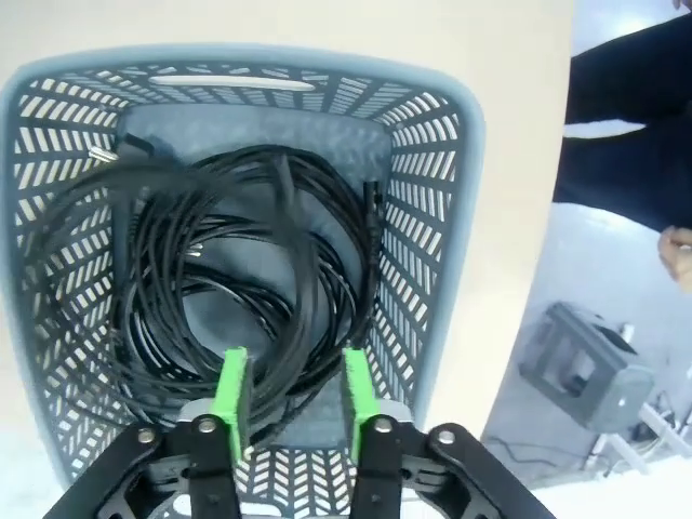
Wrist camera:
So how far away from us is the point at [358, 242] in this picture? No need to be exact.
The point at [358, 242] sits about 27cm away.
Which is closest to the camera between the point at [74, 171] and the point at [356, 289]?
the point at [74, 171]
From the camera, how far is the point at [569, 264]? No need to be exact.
It's 125cm away.
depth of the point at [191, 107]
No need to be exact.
It's roughly 24cm from the lens.
